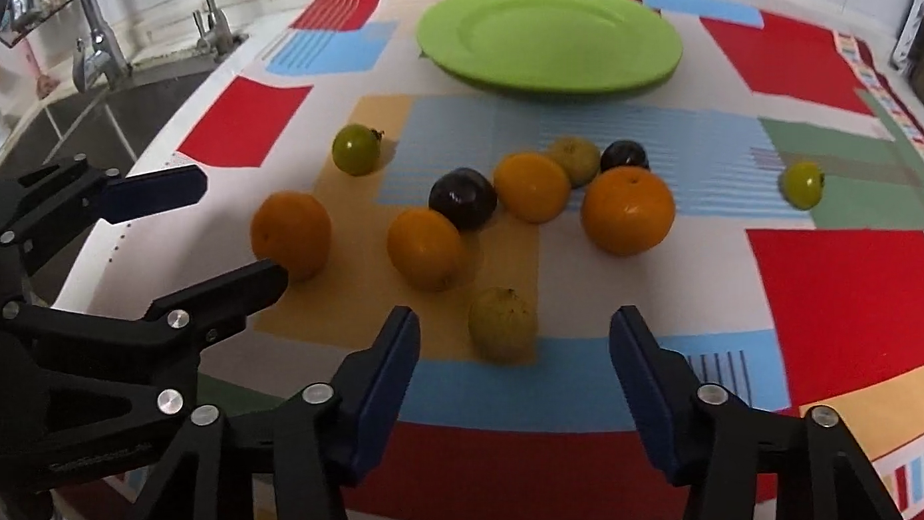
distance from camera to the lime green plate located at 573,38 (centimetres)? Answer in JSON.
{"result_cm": 32.6}
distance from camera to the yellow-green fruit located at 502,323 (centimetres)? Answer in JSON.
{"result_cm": 14.4}
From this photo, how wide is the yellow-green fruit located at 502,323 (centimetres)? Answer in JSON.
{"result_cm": 2.6}
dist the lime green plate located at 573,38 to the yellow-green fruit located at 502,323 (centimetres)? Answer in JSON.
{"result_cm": 26.4}
